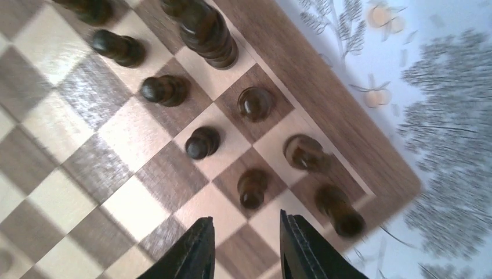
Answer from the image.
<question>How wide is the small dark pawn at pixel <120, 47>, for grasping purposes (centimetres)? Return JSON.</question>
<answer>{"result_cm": 1.2}</answer>
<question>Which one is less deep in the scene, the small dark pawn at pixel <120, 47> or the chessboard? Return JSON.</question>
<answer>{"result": "small dark pawn"}</answer>
